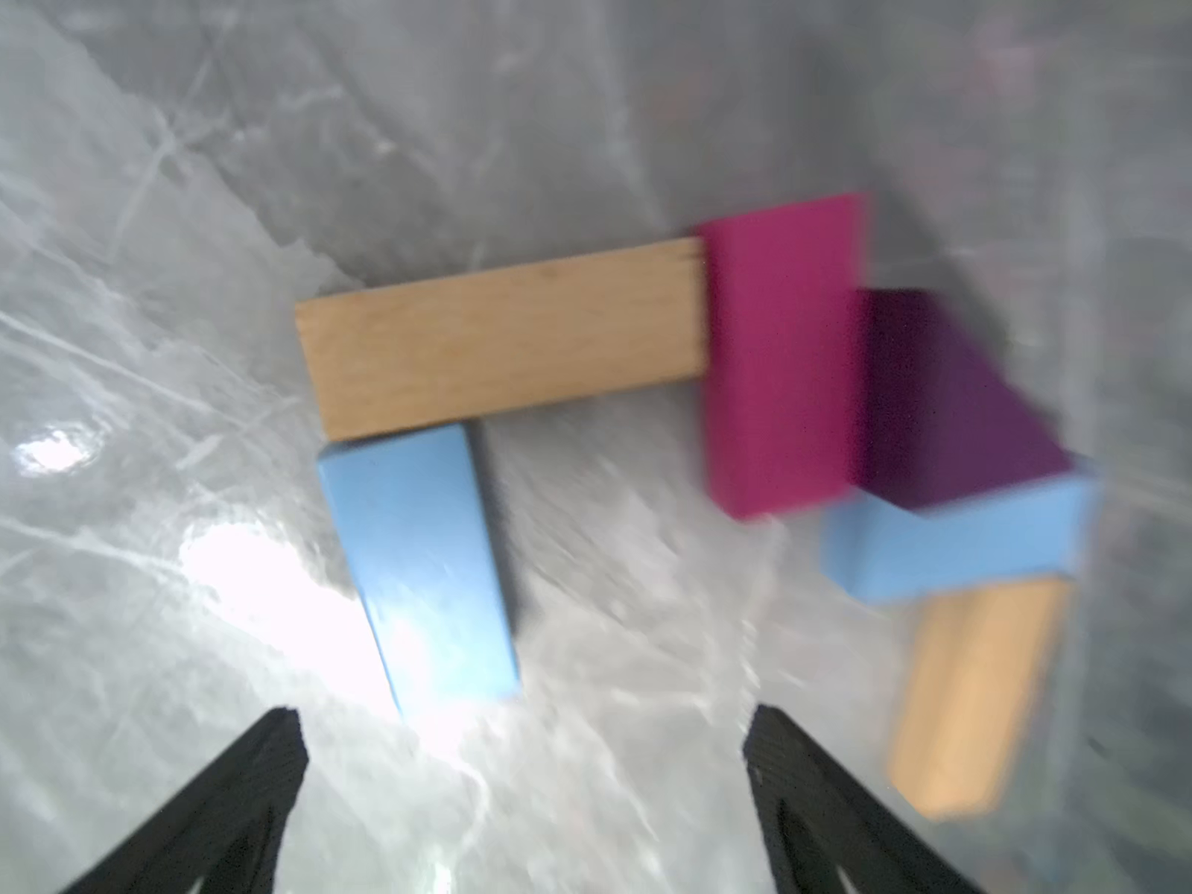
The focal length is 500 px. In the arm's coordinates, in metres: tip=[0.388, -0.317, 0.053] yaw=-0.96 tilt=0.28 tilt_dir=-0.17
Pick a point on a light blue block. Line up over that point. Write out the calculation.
Light blue block: at (419, 574)
Going straight down, the gripper lands at: (522, 657)
Gap right in the picture: about -0.022 m
Gap up in the picture: about 0.021 m
Picture right, in the arm's axes = (cos(yaw), sin(yaw)) = (cos(-0.96), sin(-0.96)) = (0.574, -0.819)
Picture up, in the arm's axes = (-sin(yaw), cos(yaw)) = (0.819, 0.574)
Move = gap right * picture right + gap up * picture up = -0.022 * (0.574, -0.819) + 0.021 * (0.819, 0.574) = (0.005, 0.030) m
Target = tip + move = (0.388, -0.317) + (0.005, 0.030) = (0.393, -0.287) m
Length of the move = sqrt(0.005^2 + 0.030^2) = 0.030 m
Lined up before the move (within 0.02 m)? 0.030 >= 0.02, so no
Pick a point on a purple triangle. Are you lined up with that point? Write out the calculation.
Purple triangle: at (950, 402)
Going straight down, the gripper lands at: (522, 657)
Gap right in the picture: about 0.083 m
Gap up in the picture: about 0.056 m
Picture right, in the arm's axes = (cos(yaw), sin(yaw)) = (cos(-0.96), sin(-0.96)) = (0.574, -0.819)
Picture up, in the arm's axes = (-sin(yaw), cos(yaw)) = (0.819, 0.574)
Move = gap right * picture right + gap up * picture up = 0.083 * (0.574, -0.819) + 0.056 * (0.819, 0.574) = (0.094, -0.036) m
Target = tip + move = (0.388, -0.317) + (0.094, -0.036) = (0.482, -0.353) m
Length of the move = sqrt(0.094^2 + (-0.036)^2) = 0.101 m
Lined up (within 0.02 m)? 0.101 >= 0.02, so no
